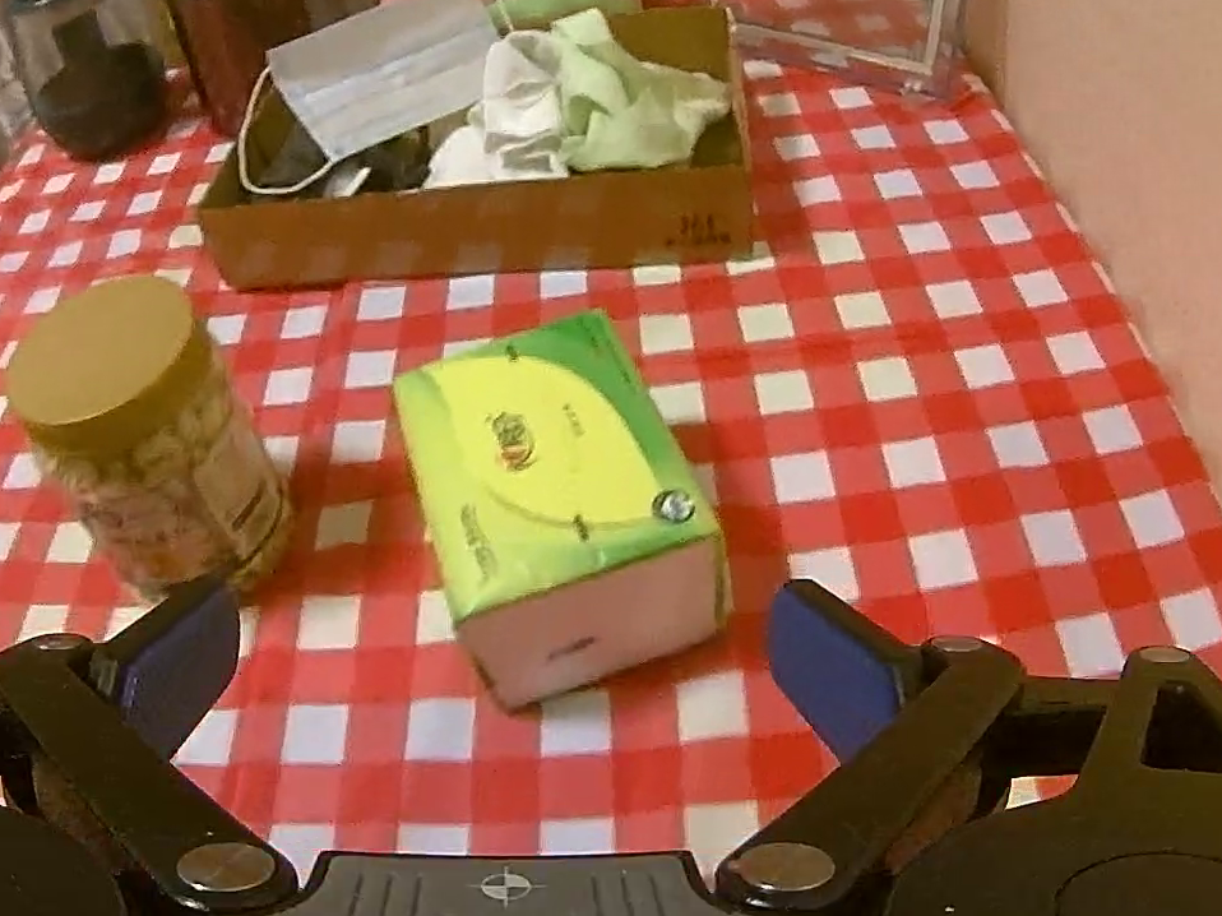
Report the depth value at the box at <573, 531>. 32 cm
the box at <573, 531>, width 10 cm
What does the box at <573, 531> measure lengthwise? 14 cm
